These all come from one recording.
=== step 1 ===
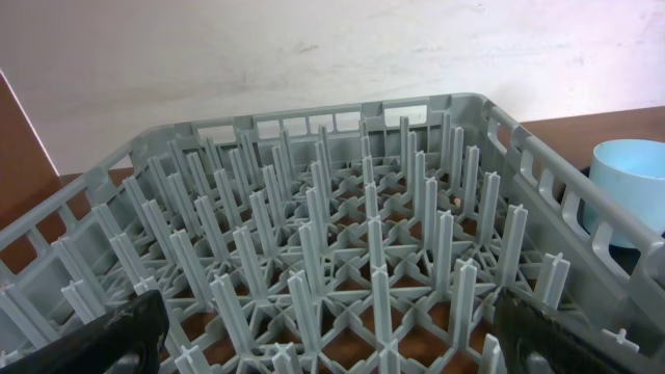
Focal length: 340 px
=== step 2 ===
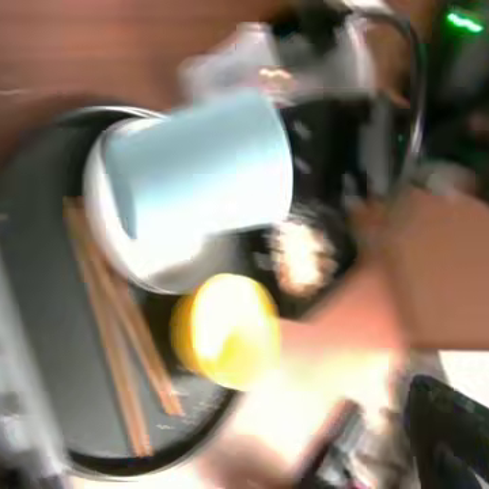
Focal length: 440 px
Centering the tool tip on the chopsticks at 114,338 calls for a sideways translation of 7.6 centimetres to the left.
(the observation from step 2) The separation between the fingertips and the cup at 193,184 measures 13.3 centimetres.
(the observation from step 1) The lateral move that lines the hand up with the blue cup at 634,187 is 25.5 centimetres to the right.
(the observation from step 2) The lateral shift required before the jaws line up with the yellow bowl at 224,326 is 3.5 centimetres to the right.
